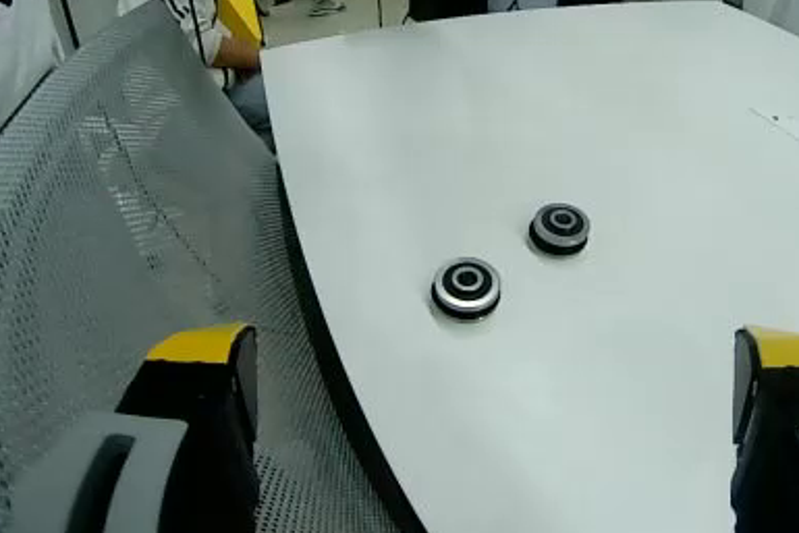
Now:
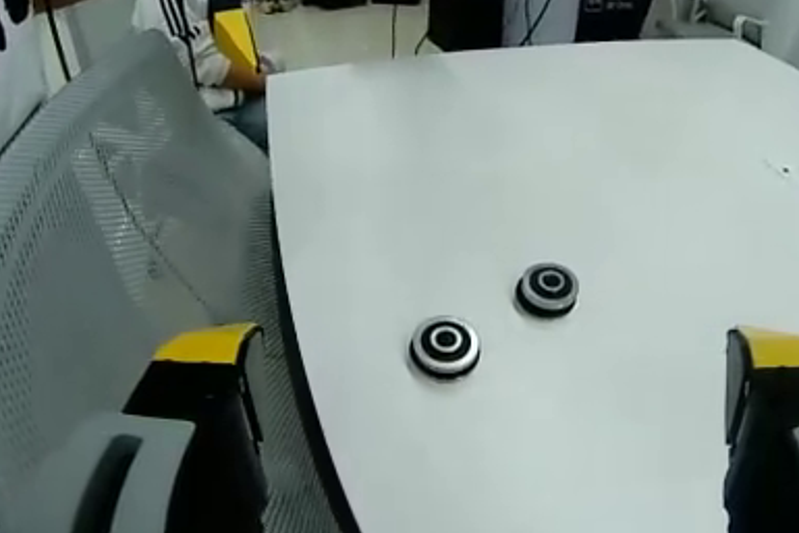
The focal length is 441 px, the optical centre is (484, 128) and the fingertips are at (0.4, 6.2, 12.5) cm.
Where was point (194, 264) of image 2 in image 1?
[202, 233]
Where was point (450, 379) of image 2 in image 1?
[473, 319]
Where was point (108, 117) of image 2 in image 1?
[117, 84]
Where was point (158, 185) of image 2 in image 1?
[169, 150]
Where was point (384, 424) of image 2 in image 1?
[411, 366]
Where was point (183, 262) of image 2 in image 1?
[192, 230]
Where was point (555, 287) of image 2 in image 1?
[567, 224]
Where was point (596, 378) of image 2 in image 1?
[614, 313]
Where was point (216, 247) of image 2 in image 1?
[224, 217]
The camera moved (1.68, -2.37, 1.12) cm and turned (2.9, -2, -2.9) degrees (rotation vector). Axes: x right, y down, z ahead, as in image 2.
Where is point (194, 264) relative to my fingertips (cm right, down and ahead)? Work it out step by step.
Match in image 1: (202, 233)
Lens distortion: too large to triangulate
Estimated depth: about 24.2 cm
Right of the camera: about -19.8 cm
Down from the camera: about 9.2 cm
Offset = (right, down, depth) - fingertips = (-19.8, 9.2, 24.2) - (0.4, 6.2, 12.5) = (-20.2, 3.0, 11.7) cm
Between the fingers? no
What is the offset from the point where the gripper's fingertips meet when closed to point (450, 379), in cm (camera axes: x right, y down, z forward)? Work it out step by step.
Match in image 1: (473, 319)
Lens distortion: too large to triangulate
Estimated depth: about 24.0 cm
Right of the camera: about -2.1 cm
Down from the camera: about 15.5 cm
Offset = (right, down, depth) - fingertips = (-2.1, 15.5, 24.0) - (0.4, 6.2, 12.5) = (-2.5, 9.3, 11.5) cm
Between the fingers? no
